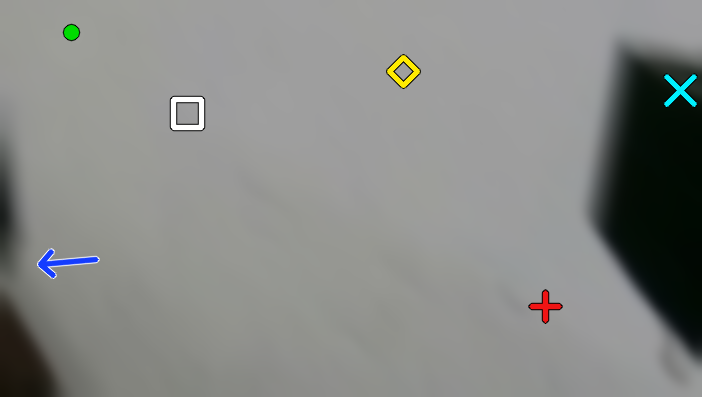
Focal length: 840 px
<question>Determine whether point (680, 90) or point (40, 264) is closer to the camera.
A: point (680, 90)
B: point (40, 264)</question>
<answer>A: point (680, 90)</answer>
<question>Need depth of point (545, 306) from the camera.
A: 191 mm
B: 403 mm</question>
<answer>A: 191 mm</answer>
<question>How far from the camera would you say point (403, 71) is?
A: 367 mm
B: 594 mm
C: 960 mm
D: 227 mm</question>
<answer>D: 227 mm</answer>
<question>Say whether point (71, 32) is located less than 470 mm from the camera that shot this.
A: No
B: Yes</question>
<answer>B: Yes</answer>
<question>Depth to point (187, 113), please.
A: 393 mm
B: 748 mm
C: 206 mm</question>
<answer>C: 206 mm</answer>
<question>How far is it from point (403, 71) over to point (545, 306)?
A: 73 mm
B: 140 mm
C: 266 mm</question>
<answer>A: 73 mm</answer>
